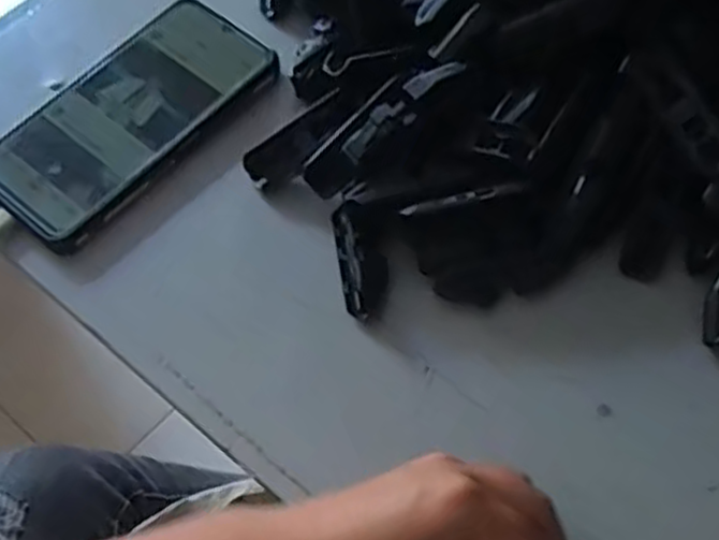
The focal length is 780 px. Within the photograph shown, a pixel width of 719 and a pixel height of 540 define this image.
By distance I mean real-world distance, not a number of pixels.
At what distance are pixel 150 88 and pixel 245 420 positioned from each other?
0.208 meters

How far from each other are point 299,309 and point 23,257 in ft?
0.504

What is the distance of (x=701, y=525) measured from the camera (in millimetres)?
339

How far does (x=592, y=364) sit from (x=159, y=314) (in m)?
0.224

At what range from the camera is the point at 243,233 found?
435 mm

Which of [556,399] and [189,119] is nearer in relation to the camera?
[556,399]

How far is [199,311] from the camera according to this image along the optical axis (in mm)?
410

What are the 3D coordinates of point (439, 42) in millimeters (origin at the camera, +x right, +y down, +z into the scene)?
(44, -115, 433)

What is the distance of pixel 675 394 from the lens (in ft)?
1.213

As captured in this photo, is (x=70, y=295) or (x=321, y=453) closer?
(x=321, y=453)

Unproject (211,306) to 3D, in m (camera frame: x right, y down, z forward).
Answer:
(-0.075, 0.022, 0.411)

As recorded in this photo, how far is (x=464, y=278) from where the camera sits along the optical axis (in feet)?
1.319

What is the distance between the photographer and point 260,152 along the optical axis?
444 mm

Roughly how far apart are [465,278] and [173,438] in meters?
0.697

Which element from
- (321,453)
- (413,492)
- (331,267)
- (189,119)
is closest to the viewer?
(413,492)

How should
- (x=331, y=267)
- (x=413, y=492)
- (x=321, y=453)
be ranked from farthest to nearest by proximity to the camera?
(x=331, y=267)
(x=321, y=453)
(x=413, y=492)

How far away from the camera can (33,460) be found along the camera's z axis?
1.794 ft

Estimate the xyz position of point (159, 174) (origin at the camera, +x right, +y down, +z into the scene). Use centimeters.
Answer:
(-10.8, -4.8, 45.2)

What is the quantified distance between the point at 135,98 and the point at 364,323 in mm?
191

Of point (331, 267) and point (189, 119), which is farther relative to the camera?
point (189, 119)

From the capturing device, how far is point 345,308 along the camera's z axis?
15.80 inches

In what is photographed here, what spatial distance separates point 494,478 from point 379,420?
3.48 inches

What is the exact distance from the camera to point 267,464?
0.367m
